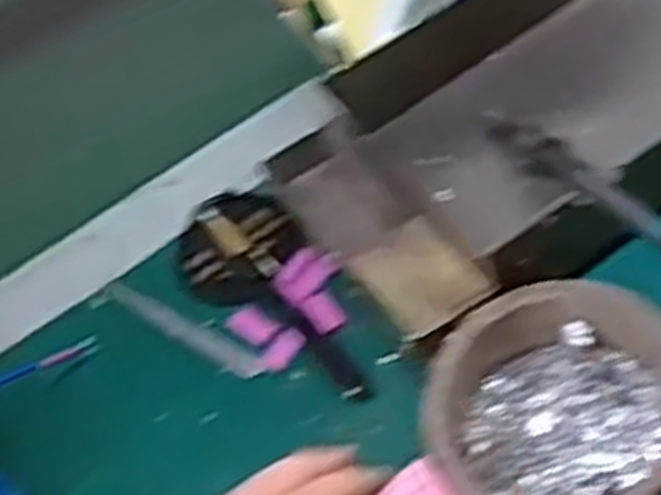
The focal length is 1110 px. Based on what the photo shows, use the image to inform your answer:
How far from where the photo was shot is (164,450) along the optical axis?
604 mm

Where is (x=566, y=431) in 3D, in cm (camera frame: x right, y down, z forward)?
(11.4, 8.9, 52.6)

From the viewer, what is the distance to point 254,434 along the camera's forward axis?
595mm

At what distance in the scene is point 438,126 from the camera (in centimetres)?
66.6

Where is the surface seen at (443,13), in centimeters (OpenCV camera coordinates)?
(6.7, -13.9, 65.6)

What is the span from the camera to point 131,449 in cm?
60.9

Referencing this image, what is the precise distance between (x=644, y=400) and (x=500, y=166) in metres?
0.168

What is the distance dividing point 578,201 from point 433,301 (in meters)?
0.089

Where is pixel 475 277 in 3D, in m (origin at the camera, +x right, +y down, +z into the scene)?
(0.074, 0.015, 0.562)

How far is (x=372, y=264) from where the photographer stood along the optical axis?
0.586 metres

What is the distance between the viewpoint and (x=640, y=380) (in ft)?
1.770

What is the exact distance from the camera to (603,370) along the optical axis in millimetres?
545

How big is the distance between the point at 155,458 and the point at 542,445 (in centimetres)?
19.9

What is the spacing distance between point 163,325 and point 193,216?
2.55 inches

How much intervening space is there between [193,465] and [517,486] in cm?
16.7

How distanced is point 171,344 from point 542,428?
21.7cm

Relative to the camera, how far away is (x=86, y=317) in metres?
0.661

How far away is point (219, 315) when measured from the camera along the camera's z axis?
63.5 cm
